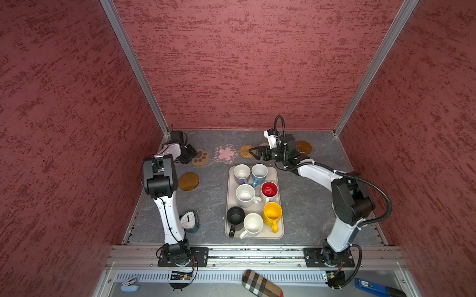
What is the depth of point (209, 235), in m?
0.822
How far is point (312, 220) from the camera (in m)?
0.863
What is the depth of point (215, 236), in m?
0.819
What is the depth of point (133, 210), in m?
0.946
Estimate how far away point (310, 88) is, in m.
1.012
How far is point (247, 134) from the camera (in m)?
1.222
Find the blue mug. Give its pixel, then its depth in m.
(259, 171), 0.957 m
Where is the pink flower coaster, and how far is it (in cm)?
(226, 154), 111.3 cm
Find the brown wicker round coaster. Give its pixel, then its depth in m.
(244, 152), 1.114 m
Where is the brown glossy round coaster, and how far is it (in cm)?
(303, 147), 113.6 cm
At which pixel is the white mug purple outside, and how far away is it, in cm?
(242, 172), 98.9 cm
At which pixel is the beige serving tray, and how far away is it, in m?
(253, 209), 0.888 m
